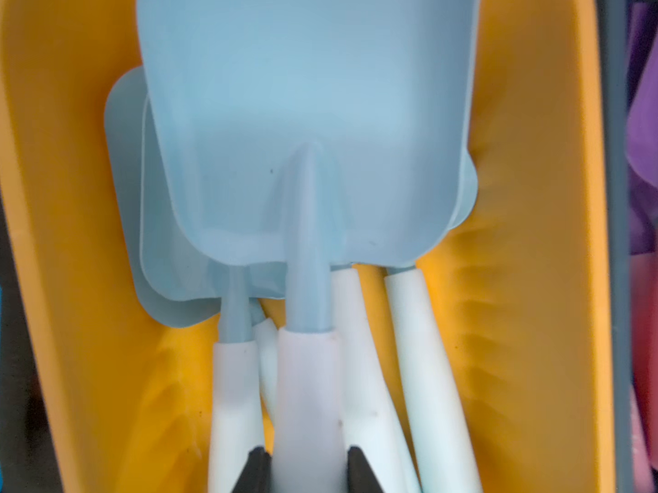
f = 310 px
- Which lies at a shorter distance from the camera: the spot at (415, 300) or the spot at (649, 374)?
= spot at (415, 300)
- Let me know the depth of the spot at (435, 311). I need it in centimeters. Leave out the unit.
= 15.6
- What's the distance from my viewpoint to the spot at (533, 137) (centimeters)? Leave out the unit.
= 11.6
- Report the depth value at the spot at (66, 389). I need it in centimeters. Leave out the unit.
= 7.2
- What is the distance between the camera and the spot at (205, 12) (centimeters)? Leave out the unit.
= 7.6
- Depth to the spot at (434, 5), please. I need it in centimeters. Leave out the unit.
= 7.9
